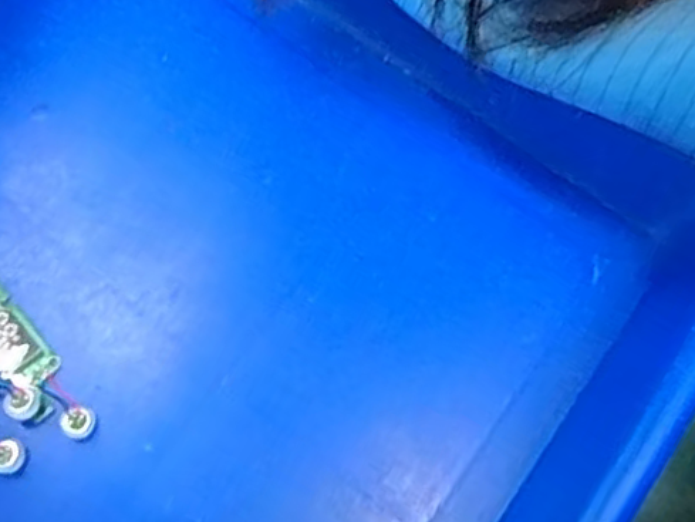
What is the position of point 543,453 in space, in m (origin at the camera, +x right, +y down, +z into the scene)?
(0.049, 0.047, 0.217)

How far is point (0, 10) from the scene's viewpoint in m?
0.248

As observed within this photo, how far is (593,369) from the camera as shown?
0.221 metres

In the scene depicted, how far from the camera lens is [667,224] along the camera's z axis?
222 millimetres

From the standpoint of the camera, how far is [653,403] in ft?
0.662

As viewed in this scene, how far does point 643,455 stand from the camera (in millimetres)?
197

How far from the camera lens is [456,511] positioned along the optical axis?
0.219m

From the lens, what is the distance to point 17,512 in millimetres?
219

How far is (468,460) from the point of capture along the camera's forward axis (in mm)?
225

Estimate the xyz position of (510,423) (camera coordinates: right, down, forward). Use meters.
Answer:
(0.042, 0.041, 0.225)

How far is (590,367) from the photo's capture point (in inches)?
8.71

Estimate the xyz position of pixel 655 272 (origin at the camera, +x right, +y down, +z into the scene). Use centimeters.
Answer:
(7.9, 0.2, 22.0)
